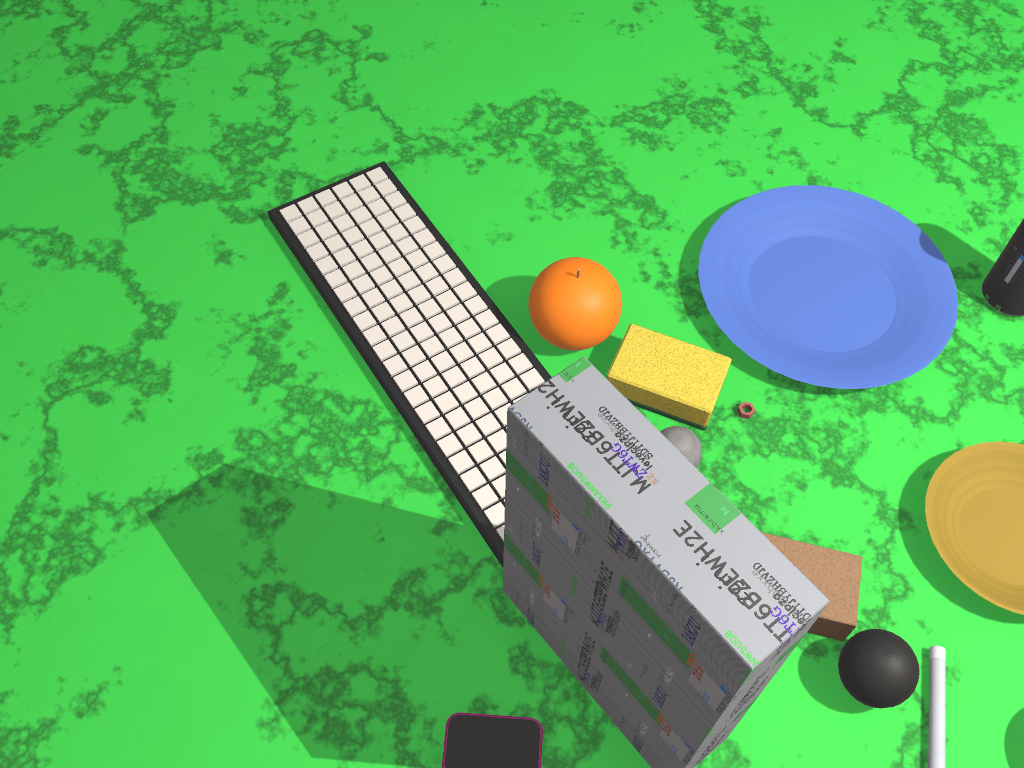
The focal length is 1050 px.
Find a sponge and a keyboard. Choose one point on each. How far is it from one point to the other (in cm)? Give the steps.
Sponge: at (668, 376), depth: about 90.2 cm
Keyboard: at (418, 329), depth: about 94.4 cm
Difference in the image plane: about 22.4 cm
Depth difference = 94.4 - 90.2 = 4.2 cm
Distance = sqrt(difference in the image plane^2 + depth difference^2) = sqrt(22.4^2 + 4.2^2) = 22.8 cm
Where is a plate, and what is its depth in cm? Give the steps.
Pixel: (828, 287)
Opposite edges: (702, 245), (953, 329)
Size in pixels = sqrt((953 - 702)^2 + (329 - 245)^2) = 265 px
Physical size: about 24.0 cm
Depth = focal length * physical size / size in pixels = 1050 * 24.0 / 265 = 95.1 cm
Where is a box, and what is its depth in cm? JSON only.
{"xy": [642, 570], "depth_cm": 56.1}
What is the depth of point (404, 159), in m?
1.080
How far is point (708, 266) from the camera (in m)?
0.986
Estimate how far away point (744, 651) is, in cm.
51.9
